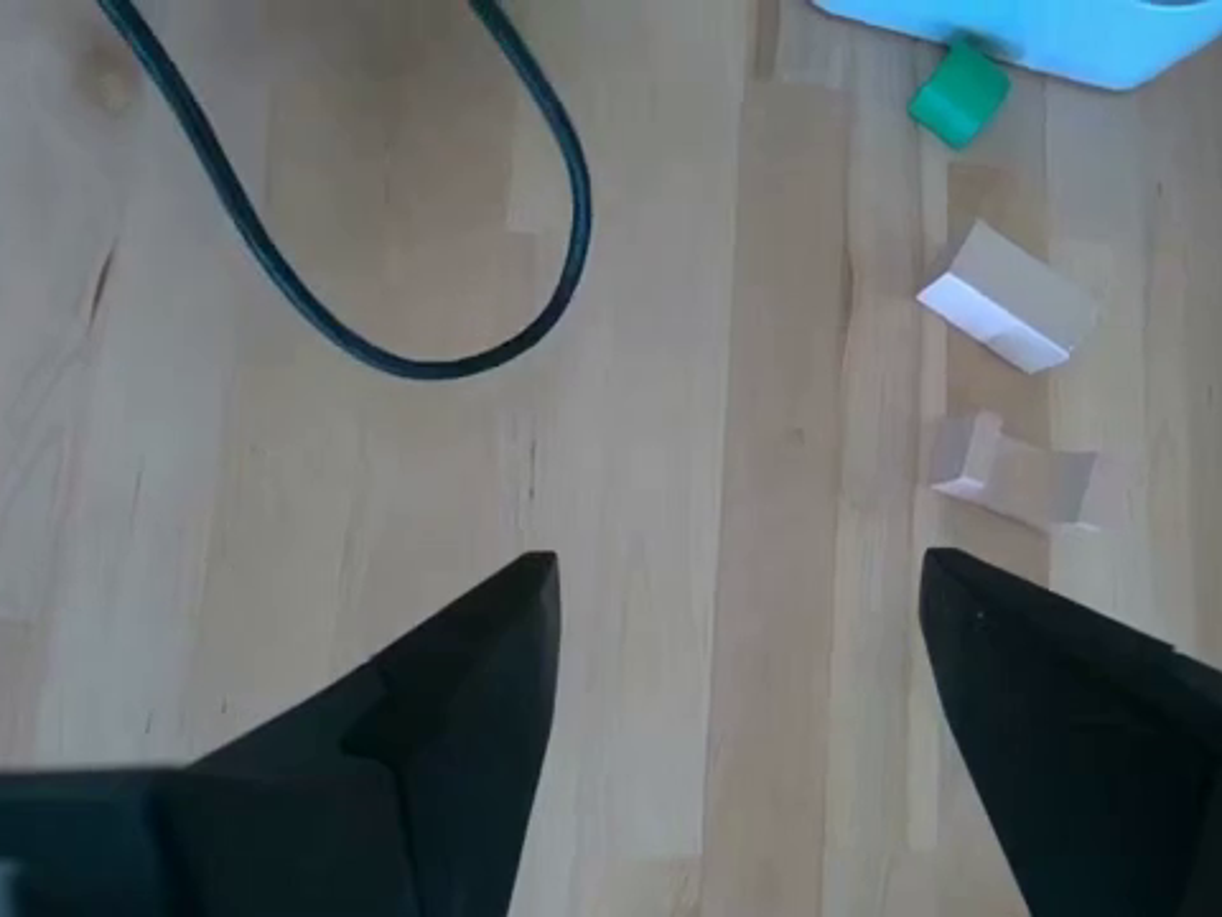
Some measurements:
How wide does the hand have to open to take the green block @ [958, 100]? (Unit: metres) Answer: 0.032 metres, roughly.
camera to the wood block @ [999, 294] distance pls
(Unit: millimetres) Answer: Somewhere near 327 millimetres.
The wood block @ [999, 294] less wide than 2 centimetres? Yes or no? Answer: no
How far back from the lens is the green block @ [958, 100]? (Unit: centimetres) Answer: Roughly 35.3 centimetres.
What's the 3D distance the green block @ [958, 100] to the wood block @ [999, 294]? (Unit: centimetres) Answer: ~9.3 centimetres
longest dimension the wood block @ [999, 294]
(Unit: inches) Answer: 2.5 inches, roughly.
